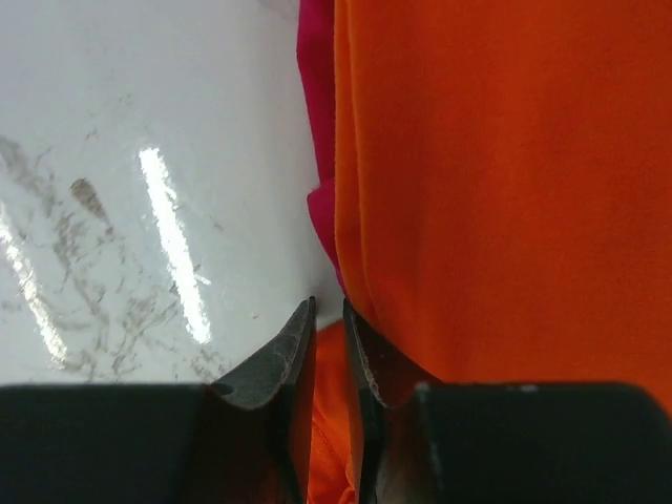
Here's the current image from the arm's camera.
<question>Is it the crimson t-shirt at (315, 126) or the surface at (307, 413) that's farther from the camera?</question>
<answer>crimson t-shirt at (315, 126)</answer>
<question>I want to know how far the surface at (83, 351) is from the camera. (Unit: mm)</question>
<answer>153</answer>
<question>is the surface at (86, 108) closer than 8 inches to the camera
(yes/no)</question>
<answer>Yes.</answer>
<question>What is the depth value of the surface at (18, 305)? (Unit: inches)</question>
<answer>6</answer>
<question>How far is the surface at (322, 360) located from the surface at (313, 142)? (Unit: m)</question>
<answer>0.08</answer>
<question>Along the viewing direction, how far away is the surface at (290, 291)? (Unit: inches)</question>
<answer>6</answer>
